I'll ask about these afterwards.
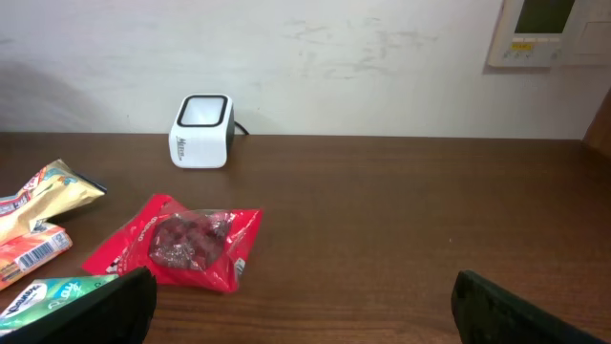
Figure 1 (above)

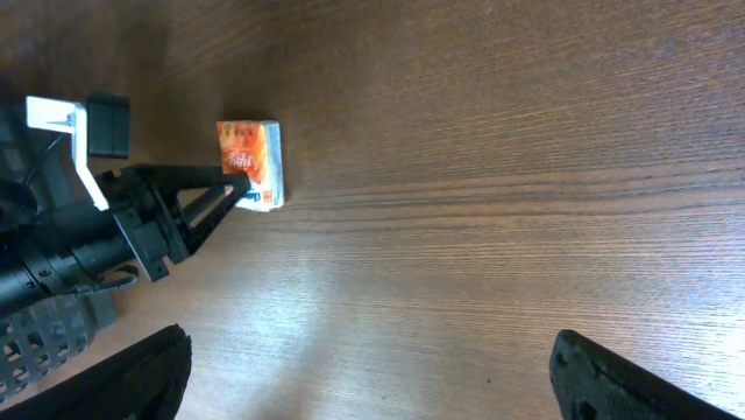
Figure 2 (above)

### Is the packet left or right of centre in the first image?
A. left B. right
A. left

